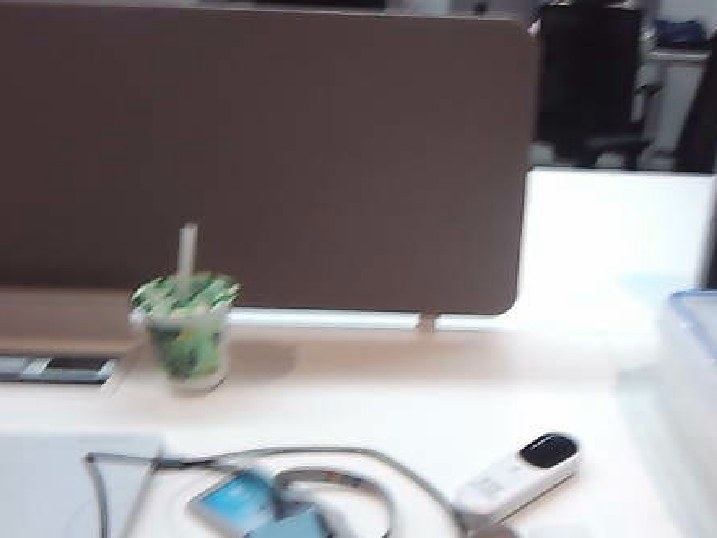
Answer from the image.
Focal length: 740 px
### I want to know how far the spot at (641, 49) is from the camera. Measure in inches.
Close to 126.2 in.

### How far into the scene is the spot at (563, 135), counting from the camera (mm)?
About 3195 mm.

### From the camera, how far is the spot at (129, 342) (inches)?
Around 32.3 in.

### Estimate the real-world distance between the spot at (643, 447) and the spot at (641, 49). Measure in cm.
approx 297.6 cm

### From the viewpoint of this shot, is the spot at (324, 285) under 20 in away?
No

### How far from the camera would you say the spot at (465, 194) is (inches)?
The spot at (465, 194) sits about 30.4 in away.

